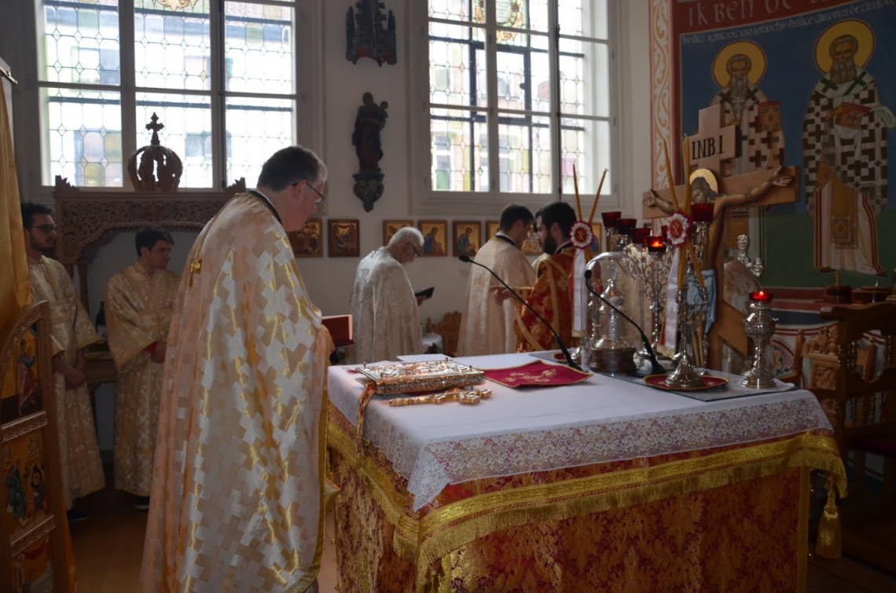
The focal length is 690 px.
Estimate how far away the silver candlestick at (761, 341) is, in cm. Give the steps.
Edges: (757, 290), (759, 389)
Real span ≈ 37.6 cm
Apparent span = sqrt((759 - 757)^2 + (389 - 290)^2) = 99 px
Distance from the camera = focal length * real span / apparent span = 690 * 37.6 / 99 = 262.1 cm
